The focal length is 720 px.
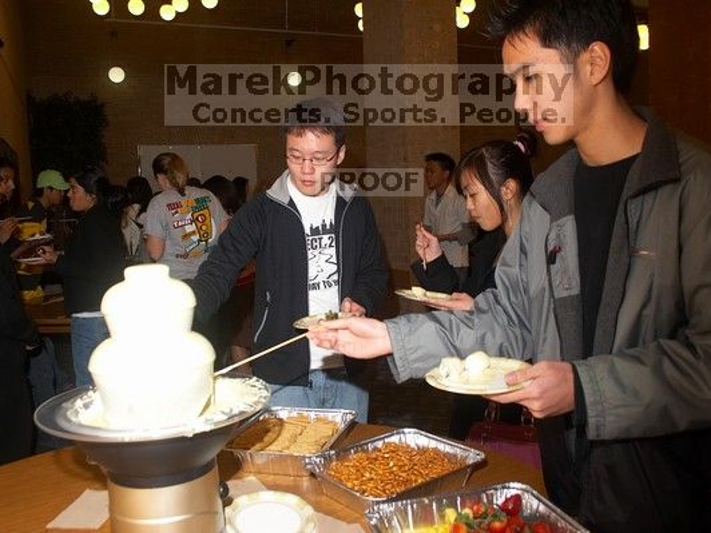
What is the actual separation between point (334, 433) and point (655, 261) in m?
1.10

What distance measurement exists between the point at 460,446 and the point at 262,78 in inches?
505

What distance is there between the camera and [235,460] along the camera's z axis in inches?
83.2

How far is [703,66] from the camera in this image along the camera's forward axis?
874 centimetres

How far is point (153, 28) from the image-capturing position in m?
13.6

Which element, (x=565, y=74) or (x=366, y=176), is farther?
(x=366, y=176)

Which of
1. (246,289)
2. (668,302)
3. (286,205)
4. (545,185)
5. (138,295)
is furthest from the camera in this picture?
(246,289)

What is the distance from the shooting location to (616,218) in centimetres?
168

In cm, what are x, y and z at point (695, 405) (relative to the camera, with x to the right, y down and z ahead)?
(70, 29, 147)

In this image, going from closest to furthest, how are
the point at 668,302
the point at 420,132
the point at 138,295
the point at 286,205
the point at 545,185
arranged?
the point at 138,295 < the point at 668,302 < the point at 545,185 < the point at 286,205 < the point at 420,132

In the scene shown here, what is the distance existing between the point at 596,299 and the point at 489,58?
49.2ft

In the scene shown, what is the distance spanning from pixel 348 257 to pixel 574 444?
55.2 inches

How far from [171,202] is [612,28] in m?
4.21

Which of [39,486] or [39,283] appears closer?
[39,486]

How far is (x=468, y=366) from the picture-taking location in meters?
1.75

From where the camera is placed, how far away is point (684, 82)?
8.85 meters

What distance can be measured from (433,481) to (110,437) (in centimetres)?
92

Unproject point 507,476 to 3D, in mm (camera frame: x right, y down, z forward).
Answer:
(425, 587, 2002)

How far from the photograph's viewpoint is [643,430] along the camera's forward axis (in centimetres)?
151

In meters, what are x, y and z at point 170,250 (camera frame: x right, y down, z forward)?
(-1.39, -0.12, 5.42)

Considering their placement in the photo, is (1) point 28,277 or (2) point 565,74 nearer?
(2) point 565,74

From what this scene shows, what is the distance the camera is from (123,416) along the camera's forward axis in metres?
1.27

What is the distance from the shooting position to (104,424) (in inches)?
51.3
